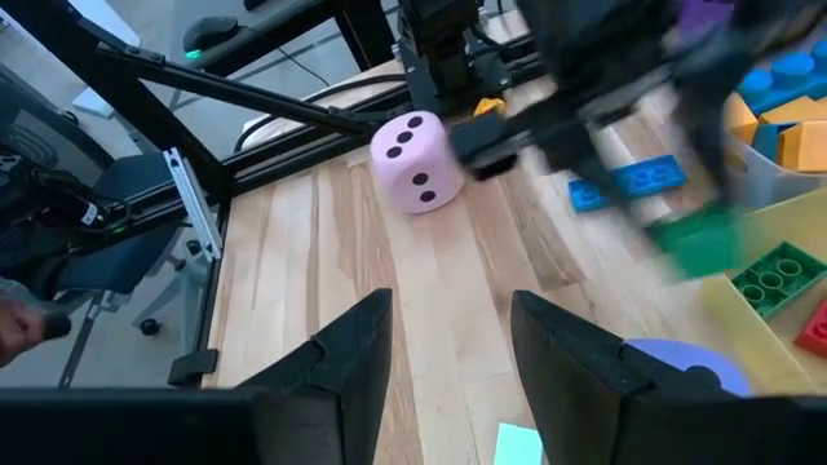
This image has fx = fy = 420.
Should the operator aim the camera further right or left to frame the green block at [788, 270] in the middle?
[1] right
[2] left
1
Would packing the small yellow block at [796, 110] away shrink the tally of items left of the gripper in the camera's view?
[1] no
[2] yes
1
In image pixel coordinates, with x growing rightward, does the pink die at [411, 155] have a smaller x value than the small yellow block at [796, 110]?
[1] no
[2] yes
2
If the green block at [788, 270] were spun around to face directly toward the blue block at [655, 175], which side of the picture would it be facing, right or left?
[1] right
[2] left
2
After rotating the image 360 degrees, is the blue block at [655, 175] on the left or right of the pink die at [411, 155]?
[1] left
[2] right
2
